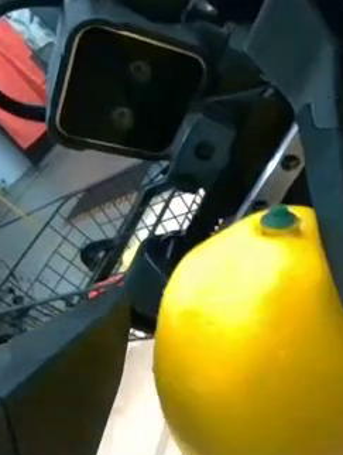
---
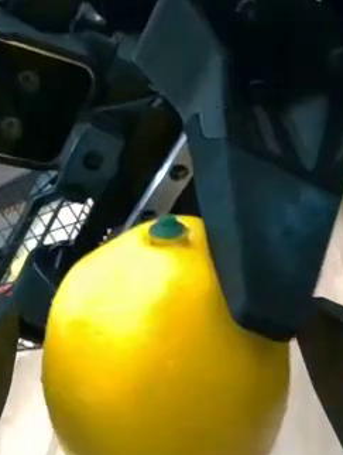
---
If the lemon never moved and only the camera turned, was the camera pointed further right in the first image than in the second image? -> No
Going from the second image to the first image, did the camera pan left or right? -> Left
